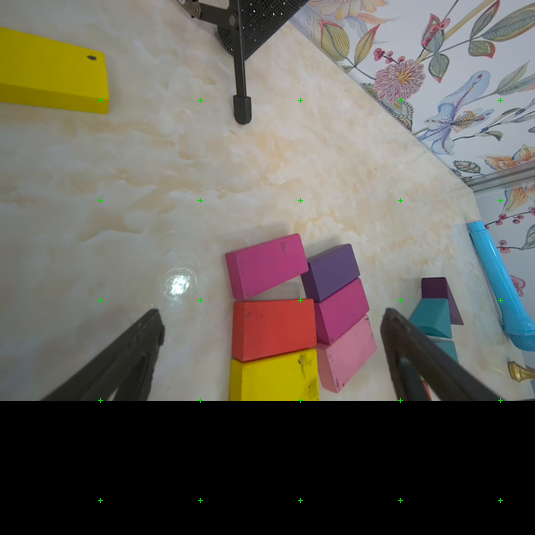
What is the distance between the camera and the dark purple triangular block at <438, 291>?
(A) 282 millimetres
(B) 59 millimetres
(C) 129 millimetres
A
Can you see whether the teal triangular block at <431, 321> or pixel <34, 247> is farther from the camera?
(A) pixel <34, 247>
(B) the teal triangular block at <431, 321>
B
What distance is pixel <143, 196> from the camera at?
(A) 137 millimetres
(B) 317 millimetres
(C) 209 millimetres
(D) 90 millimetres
A
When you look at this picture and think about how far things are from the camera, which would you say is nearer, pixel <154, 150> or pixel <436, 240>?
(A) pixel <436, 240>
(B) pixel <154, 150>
B
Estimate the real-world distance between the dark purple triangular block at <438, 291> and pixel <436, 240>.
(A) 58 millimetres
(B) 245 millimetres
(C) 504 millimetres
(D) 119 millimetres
D
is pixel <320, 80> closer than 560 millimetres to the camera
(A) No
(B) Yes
B
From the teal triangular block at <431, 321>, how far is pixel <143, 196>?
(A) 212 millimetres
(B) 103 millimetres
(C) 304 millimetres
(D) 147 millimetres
C
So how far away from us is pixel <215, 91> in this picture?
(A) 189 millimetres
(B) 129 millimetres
A
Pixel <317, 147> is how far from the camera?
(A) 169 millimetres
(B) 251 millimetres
B
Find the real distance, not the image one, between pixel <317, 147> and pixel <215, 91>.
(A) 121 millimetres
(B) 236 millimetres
A
